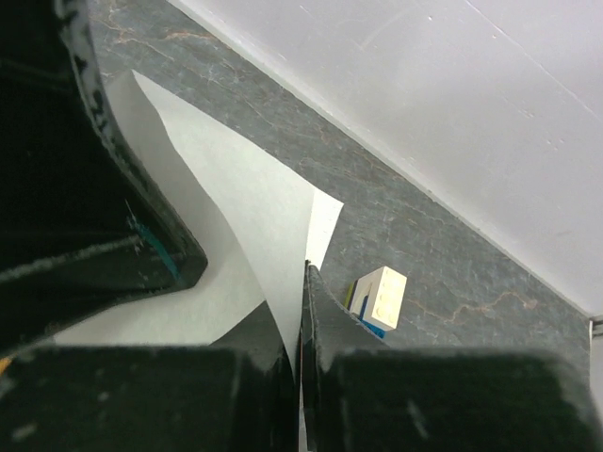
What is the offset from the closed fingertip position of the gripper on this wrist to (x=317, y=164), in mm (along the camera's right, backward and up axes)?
(24, -428, 104)

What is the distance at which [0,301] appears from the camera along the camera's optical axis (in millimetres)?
84

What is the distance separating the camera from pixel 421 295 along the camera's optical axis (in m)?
0.563

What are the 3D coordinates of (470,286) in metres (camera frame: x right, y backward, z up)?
(0.254, -0.608, -0.091)

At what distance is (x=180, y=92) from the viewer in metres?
0.529

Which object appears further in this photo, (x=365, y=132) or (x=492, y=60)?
(x=365, y=132)

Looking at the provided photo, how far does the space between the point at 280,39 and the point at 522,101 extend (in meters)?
0.336

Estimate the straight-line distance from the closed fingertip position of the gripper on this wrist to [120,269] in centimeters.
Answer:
6.5

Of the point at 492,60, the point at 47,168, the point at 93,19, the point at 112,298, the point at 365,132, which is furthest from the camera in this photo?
the point at 365,132

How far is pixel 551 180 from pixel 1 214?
63.6 centimetres

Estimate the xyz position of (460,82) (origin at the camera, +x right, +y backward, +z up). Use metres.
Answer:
(0.203, -0.518, 0.184)

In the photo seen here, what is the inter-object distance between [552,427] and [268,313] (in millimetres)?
72

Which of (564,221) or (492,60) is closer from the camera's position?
(492,60)

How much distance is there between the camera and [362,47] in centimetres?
54.1

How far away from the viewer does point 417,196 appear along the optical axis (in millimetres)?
635

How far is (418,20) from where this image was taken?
48.6cm

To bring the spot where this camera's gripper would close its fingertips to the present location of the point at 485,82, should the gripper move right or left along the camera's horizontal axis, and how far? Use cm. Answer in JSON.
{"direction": "right", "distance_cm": 23.0}

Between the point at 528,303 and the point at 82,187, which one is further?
the point at 528,303

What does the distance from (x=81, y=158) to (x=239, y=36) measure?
23.31 inches

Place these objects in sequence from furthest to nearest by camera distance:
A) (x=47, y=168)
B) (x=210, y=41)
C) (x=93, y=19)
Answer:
(x=210, y=41) > (x=93, y=19) > (x=47, y=168)

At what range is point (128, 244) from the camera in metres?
0.100

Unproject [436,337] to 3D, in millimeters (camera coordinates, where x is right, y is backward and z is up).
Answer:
(183, -547, -151)

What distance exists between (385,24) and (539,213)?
361mm

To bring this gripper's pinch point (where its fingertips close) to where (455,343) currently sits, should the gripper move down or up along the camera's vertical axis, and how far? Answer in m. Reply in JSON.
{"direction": "down", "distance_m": 0.144}

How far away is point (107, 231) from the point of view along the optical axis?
0.306 feet

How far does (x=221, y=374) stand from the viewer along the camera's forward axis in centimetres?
3.3

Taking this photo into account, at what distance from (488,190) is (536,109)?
0.149 meters
